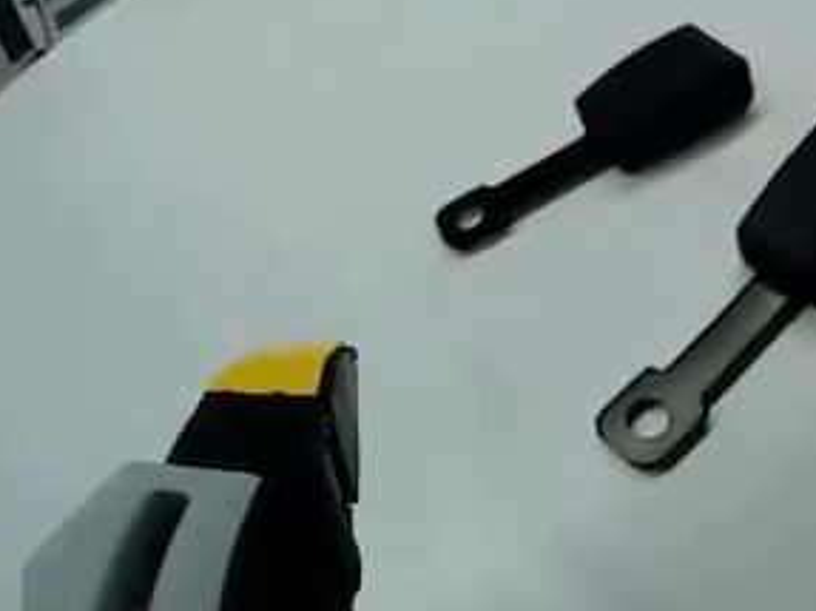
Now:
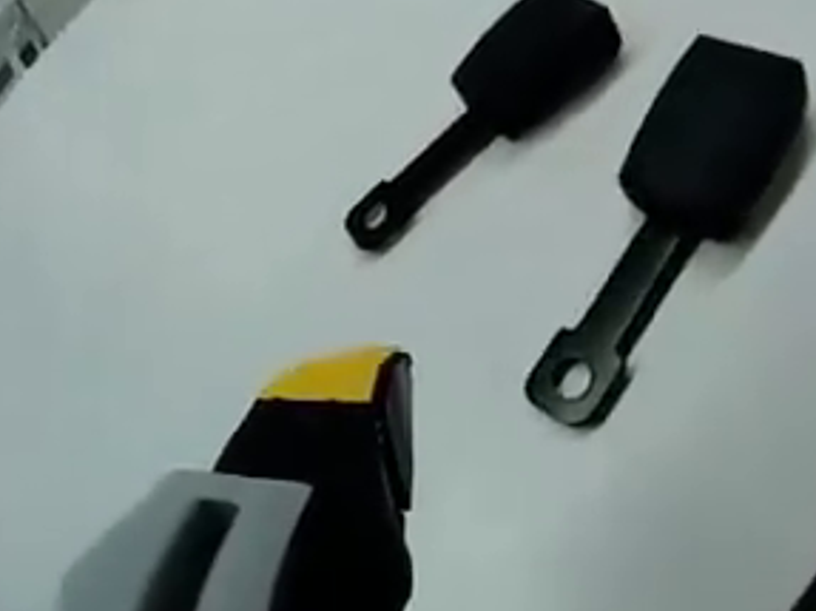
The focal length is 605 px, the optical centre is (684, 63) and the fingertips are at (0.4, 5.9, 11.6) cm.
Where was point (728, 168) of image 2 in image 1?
out of view
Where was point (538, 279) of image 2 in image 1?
[634, 314]
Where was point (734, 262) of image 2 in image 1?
out of view
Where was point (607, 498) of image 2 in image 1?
[664, 546]
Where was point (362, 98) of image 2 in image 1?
[474, 102]
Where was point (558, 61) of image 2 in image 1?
[687, 103]
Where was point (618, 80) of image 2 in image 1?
[745, 134]
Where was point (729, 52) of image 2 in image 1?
out of view
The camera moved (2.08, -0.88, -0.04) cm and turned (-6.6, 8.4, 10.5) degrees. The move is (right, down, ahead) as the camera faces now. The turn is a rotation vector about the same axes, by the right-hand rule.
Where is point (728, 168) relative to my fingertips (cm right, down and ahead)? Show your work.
In image 1: out of view, so can't triangulate
Estimated depth ≈ 21.1 cm
Right of the camera = (x − centre x) × depth / focal length = (728 − 684) × 21.1 / 605 = 1.5 cm
Down from the camera = (y − centre y) × depth / focal length = (168 − 63) × 21.1 / 605 = 3.7 cm
Offset = (right, down, depth) − fingertips = (1.5, 3.7, 21.1) − (0.4, 5.9, 11.6) = (1.1, -2.2, 9.5) cm
Between the fingers? no
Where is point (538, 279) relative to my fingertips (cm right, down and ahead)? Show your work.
In image 1: (634, 314)
Lens distortion: too large to triangulate
Estimated depth ≈ 21.7 cm
Right of the camera ≈ -5.6 cm
Down from the camera ≈ 8.3 cm
Offset = (right, down, depth) − fingertips = (-5.6, 8.3, 21.7) − (0.4, 5.9, 11.6) = (-6.0, 2.4, 10.1) cm
Between the fingers? no
